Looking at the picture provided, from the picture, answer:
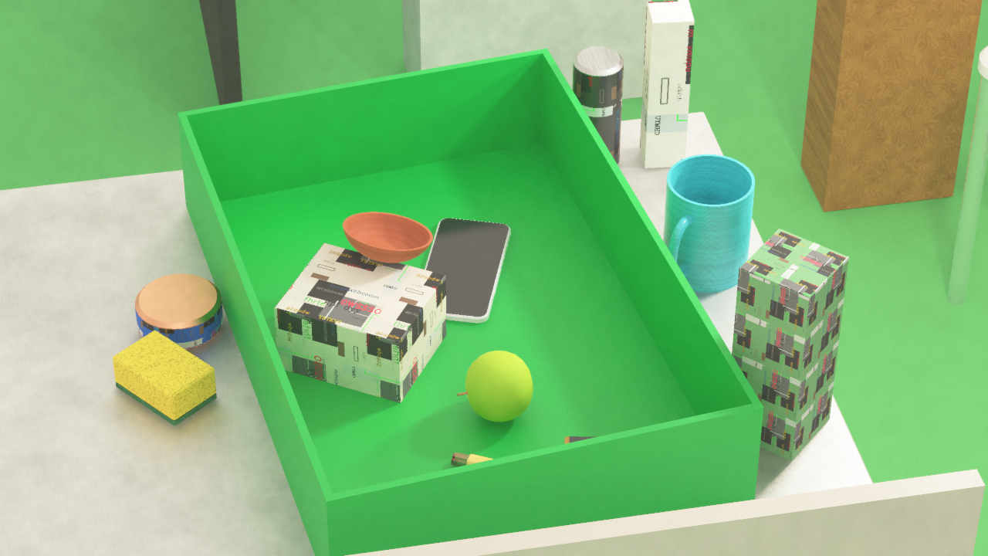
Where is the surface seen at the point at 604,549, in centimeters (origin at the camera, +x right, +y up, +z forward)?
(8.9, -21.8, 200.5)

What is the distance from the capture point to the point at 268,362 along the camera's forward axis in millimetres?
2288

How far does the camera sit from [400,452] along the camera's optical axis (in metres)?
2.339

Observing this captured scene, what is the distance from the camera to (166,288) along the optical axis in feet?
8.125

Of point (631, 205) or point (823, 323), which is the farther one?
point (631, 205)

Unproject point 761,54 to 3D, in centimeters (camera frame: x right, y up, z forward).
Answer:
(48.5, 40.5, 453.2)

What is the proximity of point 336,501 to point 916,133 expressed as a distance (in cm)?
217.8

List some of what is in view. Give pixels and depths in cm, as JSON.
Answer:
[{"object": "phone", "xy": [468, 265], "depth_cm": 254.6}, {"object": "can", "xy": [601, 92], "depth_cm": 261.5}]

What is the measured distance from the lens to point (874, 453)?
3705 mm

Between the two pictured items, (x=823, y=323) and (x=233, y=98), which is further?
(x=233, y=98)

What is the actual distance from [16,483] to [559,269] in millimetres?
599

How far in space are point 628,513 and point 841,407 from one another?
159.3 cm

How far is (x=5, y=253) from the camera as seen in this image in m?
2.575

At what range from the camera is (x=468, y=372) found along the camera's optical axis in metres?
2.356

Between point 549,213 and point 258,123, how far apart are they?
0.317 m

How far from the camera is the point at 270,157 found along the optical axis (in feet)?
8.613

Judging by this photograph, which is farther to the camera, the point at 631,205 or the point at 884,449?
the point at 884,449

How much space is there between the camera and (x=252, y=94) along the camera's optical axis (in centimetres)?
442.5
